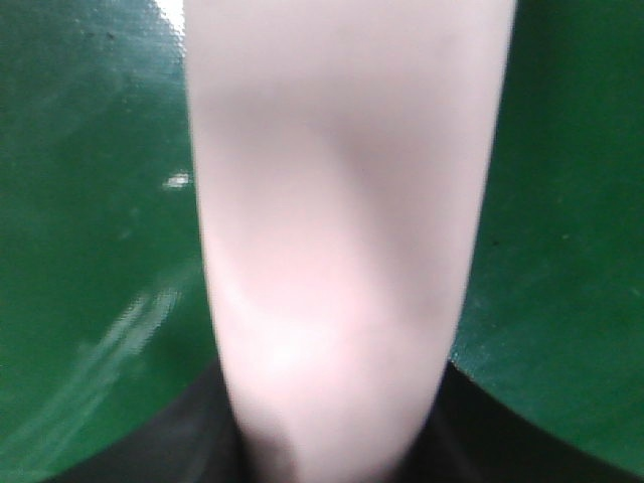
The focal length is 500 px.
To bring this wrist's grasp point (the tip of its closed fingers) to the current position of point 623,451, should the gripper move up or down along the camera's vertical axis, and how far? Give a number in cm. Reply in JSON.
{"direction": "down", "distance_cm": 3.9}

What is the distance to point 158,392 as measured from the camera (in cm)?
15.1

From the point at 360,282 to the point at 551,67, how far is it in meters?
0.074

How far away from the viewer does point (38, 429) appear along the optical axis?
159 mm

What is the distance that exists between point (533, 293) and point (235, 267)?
9.2 cm

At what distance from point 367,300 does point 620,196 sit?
8.3 cm

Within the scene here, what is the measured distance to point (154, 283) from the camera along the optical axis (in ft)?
0.448

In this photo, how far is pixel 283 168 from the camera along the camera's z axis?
0.222ft

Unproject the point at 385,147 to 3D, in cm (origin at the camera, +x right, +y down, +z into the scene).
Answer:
(0.9, -1.0, 6.6)

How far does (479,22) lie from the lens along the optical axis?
0.067 m

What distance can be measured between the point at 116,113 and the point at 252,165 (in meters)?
0.067

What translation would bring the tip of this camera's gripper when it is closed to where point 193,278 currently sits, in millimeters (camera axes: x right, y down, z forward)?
(-35, -15, 15)

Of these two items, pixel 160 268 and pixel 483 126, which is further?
pixel 160 268

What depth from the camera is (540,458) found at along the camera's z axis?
62mm

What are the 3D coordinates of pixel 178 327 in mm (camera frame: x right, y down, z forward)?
(-41, 29, 142)

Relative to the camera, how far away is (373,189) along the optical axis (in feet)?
0.224

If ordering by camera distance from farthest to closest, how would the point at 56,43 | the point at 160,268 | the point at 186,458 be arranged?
the point at 160,268 > the point at 56,43 > the point at 186,458

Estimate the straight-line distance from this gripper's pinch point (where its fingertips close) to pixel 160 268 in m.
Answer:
0.049

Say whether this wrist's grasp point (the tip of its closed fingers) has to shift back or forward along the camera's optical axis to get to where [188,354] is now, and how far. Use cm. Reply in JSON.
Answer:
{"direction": "forward", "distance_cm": 2.5}

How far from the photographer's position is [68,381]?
0.495 feet

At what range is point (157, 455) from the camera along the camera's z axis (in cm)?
6.4

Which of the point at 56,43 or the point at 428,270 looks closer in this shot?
the point at 428,270

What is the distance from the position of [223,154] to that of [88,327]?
0.324 ft

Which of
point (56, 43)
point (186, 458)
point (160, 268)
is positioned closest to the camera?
point (186, 458)

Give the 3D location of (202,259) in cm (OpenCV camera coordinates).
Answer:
(-3.2, 0.9, 13.4)

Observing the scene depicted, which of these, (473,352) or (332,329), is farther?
(473,352)

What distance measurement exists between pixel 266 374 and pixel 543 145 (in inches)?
3.24
